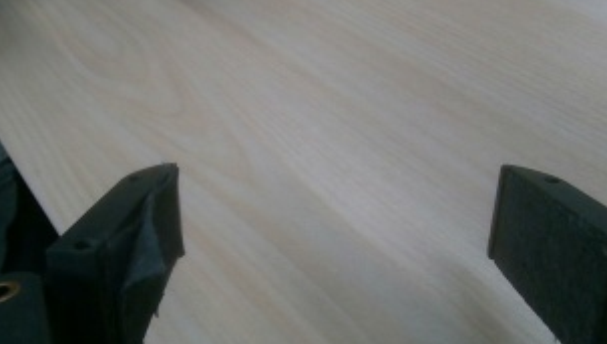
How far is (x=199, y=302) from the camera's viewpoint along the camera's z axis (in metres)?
0.134

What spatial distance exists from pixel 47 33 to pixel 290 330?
197 millimetres

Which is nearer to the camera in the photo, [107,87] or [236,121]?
[236,121]

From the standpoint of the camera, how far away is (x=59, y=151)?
177 mm

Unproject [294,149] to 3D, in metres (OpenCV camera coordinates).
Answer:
(-0.003, -0.008, 0.155)

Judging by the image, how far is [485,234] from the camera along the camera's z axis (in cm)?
12.8

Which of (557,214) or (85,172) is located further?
(85,172)

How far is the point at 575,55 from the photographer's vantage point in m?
0.152

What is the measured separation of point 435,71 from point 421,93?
1.1 centimetres

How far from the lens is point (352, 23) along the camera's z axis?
0.180 meters

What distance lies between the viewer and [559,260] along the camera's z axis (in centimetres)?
7.7

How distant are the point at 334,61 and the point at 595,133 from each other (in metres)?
0.092

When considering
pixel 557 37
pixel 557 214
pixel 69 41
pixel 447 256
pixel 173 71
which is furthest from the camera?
pixel 69 41

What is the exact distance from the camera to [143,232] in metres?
0.076

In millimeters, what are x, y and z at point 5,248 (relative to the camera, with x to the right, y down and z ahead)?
(-171, 44, 246)

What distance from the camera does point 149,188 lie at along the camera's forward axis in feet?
0.269

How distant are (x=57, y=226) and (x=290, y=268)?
0.297 ft

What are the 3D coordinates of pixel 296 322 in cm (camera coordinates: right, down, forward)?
(-0.2, 4.3, 12.6)

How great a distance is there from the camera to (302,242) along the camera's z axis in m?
0.138

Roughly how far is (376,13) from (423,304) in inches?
4.66

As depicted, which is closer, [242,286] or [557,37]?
[242,286]

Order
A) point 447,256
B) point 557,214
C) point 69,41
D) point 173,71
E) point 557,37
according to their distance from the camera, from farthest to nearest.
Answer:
point 69,41, point 173,71, point 557,37, point 447,256, point 557,214

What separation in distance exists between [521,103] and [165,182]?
120mm
